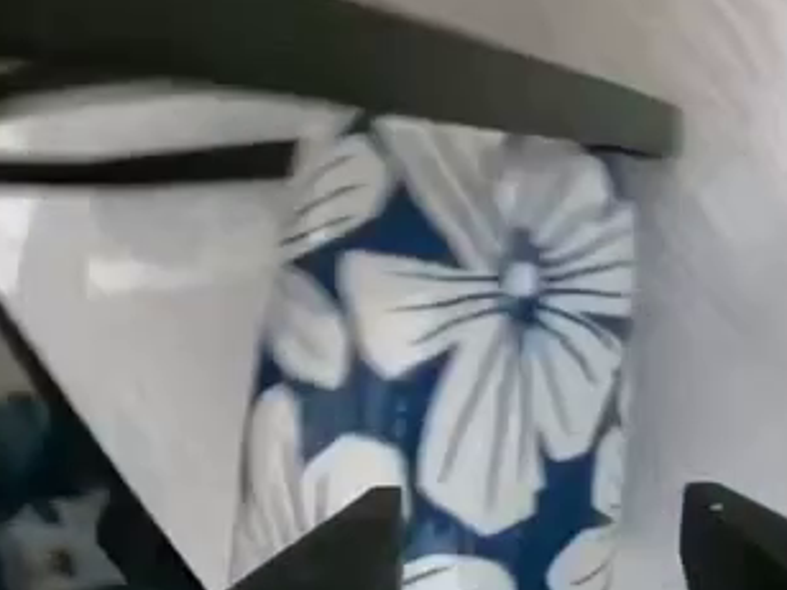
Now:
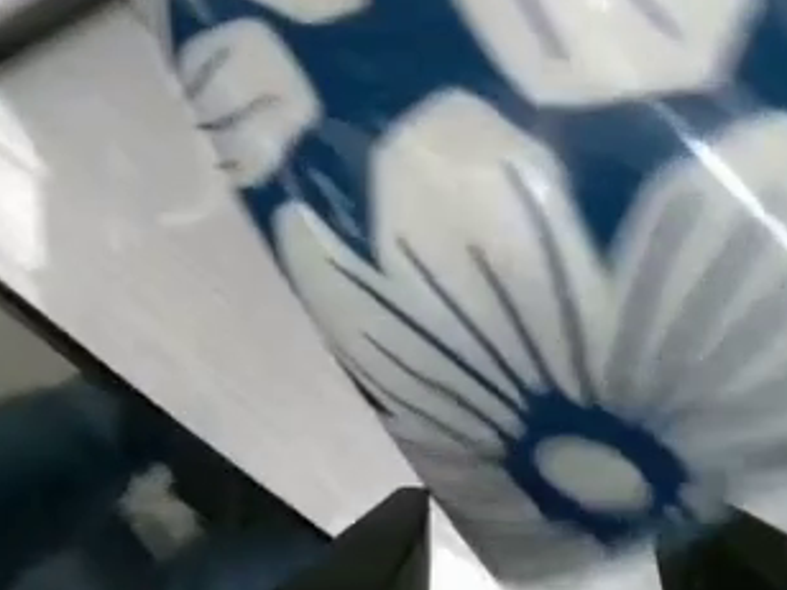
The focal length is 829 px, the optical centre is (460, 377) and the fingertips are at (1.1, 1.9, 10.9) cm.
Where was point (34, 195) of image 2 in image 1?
[30, 217]
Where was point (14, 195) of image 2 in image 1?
[18, 217]
